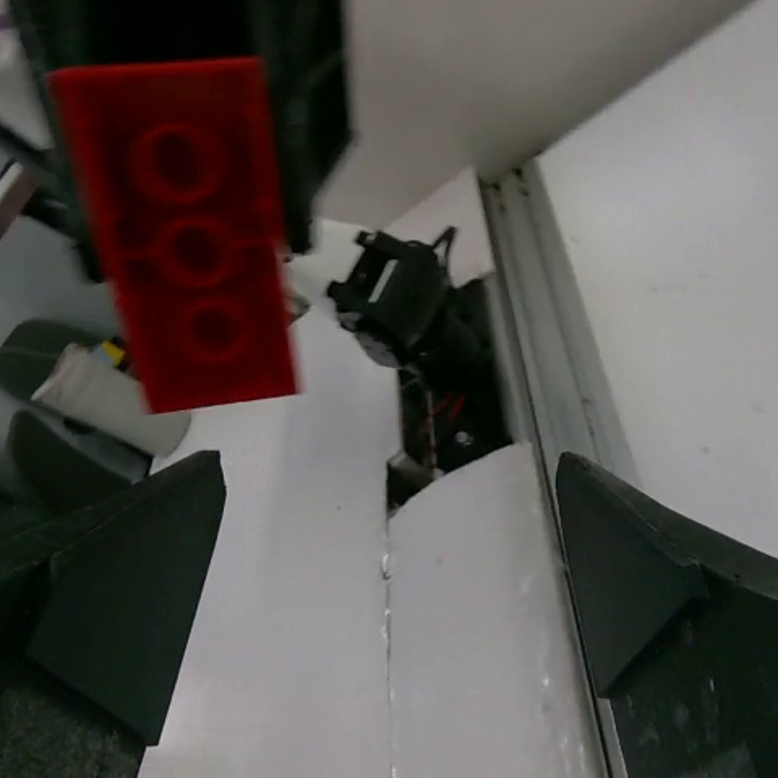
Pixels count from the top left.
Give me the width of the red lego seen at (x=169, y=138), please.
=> 3.3 centimetres
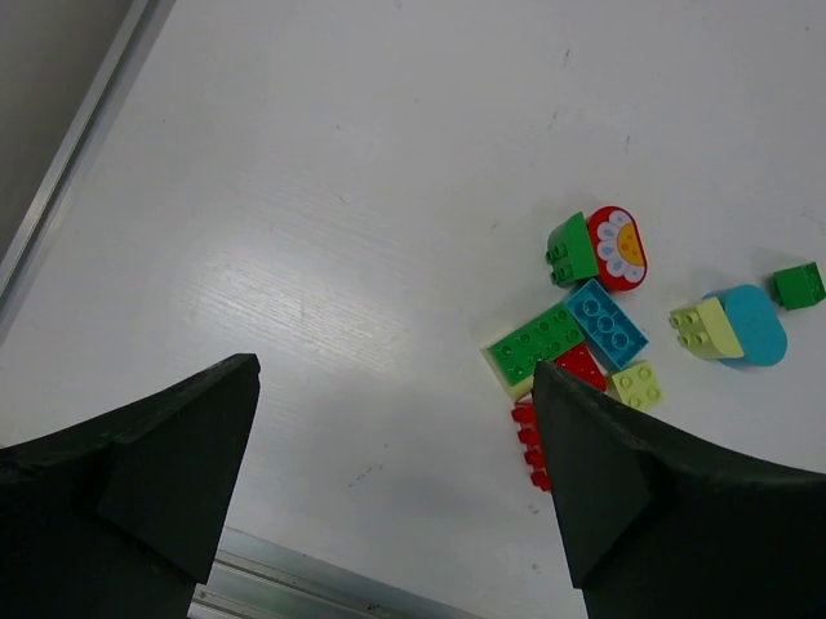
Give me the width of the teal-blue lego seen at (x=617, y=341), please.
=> 3.2 centimetres
